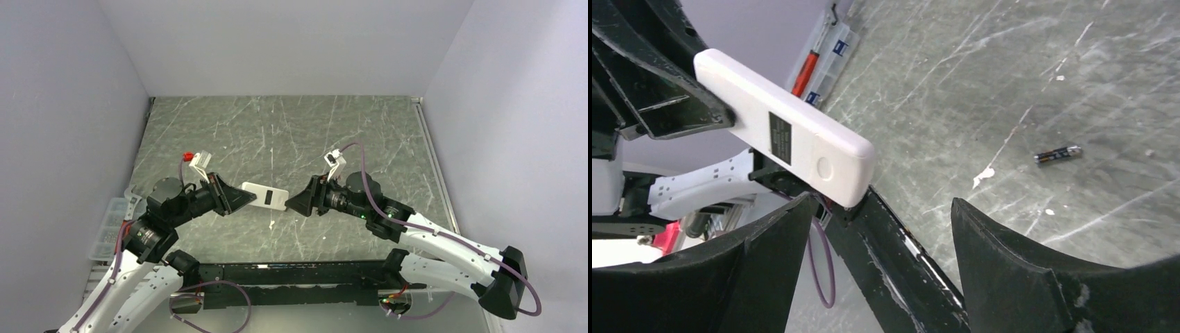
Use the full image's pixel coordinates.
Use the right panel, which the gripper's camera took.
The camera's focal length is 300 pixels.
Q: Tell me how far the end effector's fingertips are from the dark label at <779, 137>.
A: 8.1 cm
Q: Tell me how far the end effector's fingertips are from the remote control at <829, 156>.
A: 4.5 cm
